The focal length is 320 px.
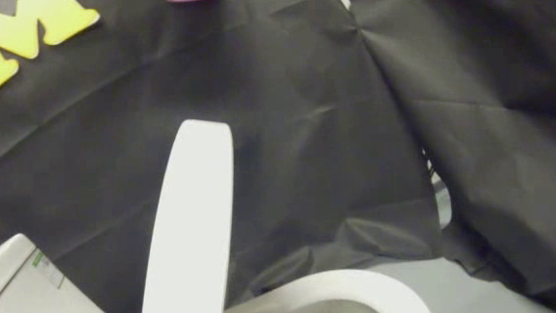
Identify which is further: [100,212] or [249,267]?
[249,267]

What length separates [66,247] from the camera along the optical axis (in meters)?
0.796

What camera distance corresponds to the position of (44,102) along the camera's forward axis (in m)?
0.700

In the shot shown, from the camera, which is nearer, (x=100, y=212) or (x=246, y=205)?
(x=100, y=212)

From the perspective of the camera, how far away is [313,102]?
1.009 m

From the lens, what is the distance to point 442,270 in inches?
36.51

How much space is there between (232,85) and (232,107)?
7.6cm

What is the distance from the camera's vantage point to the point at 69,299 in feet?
1.222

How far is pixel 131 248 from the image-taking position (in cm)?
89.8

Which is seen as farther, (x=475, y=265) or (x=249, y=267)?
(x=249, y=267)

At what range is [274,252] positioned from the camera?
43.09 inches

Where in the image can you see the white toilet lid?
(191, 247)

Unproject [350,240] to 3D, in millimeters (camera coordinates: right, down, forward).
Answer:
(290, 352, 1159)

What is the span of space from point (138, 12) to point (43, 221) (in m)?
0.786

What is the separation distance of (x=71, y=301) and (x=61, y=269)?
58.3 centimetres

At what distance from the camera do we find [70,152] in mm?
763

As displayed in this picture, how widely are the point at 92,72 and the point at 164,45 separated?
220 millimetres

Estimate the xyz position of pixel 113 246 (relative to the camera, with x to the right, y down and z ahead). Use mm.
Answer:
(-527, 317, 870)
